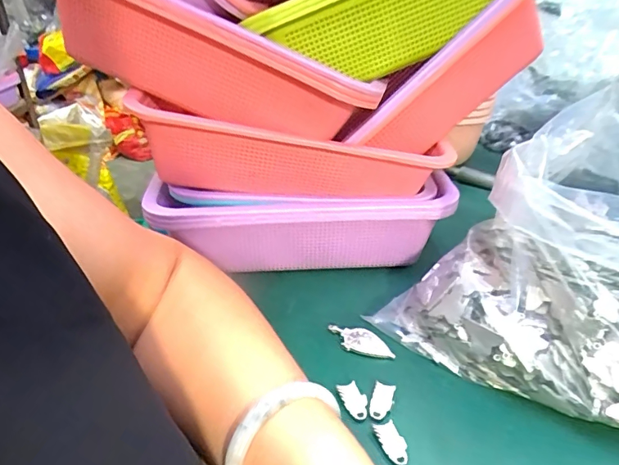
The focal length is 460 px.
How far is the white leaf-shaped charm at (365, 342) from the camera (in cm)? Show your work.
Edge pixels: (328, 326), (395, 357)
Real size ≈ 6.3 cm
Apparent size = √((395 - 328)² + (357 - 326)²) = 74 px
Distance from the camera = focal length × real size / apparent size = 460 × 6.3 / 74 = 39.2 cm
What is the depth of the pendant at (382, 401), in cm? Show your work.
Edge pixels: (385, 384), (376, 420)
Real size ≈ 2.7 cm
Apparent size = √((385 - 376)² + (420 - 384)²) = 37 px
Distance from the camera = focal length × real size / apparent size = 460 × 2.7 / 37 = 33.6 cm
